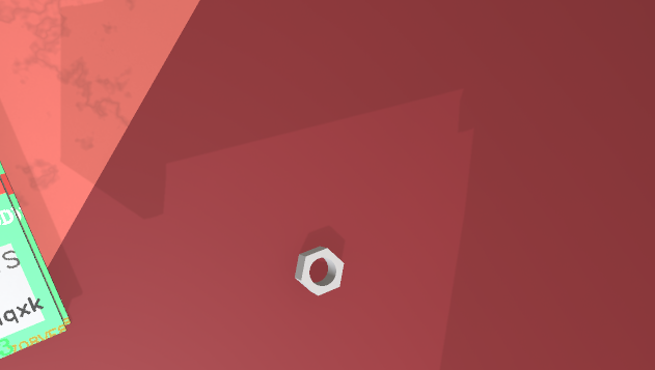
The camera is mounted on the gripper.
From the viewpoint of this photo, the nut at pixel (330,276) is 18.8 centimetres away.
The depth of the point at (4,269) is 14.2 centimetres.
From the camera's viewpoint, the farther of the point at (266,240) and the point at (48,282) is the point at (266,240).
The scene depth at the point at (223,152) is 17.9 centimetres.
The distance from the camera to the point at (310,215) is 19.1 centimetres.
Relative to the camera, the point at (216,306) sits at a depth of 17.6 centimetres.
The segment joining the point at (48,282) and the point at (215,92) has a length of 8.8 centimetres.
